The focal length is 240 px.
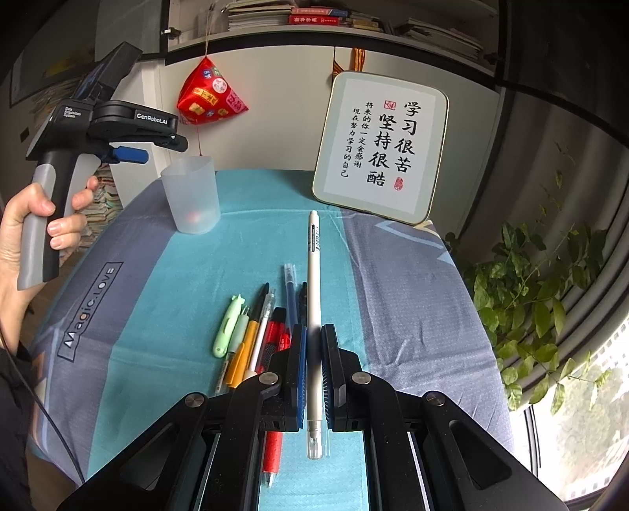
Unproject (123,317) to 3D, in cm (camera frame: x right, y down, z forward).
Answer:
(-21.4, 5.6, 20.9)

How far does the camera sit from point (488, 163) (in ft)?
2.008

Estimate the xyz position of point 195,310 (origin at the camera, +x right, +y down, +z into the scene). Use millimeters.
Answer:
(-122, 44, 229)

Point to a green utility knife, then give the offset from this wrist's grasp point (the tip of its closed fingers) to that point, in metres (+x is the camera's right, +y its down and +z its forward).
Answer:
[228, 326], offset (-0.077, 0.016, 0.075)

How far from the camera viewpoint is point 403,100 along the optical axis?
300mm

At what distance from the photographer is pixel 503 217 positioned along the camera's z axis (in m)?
0.616

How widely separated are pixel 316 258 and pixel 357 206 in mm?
249

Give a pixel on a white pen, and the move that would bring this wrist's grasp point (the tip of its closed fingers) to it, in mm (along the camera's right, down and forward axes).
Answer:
(313, 290), offset (-1, -24, 8)

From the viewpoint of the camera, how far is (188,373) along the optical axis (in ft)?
0.587

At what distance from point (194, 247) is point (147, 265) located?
7.1cm

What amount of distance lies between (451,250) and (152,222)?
701mm

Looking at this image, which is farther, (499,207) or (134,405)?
(499,207)

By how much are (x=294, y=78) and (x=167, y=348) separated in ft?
2.183

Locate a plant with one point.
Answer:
[539,299]

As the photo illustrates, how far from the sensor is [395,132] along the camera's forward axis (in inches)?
12.64

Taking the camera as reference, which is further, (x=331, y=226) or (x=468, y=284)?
(x=468, y=284)

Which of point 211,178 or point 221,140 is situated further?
point 221,140

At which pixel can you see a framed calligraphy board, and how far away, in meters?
(382, 145), 0.334 meters

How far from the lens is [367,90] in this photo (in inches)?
12.20

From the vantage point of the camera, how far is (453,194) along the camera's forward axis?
714 millimetres

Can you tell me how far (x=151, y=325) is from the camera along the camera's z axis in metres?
0.208
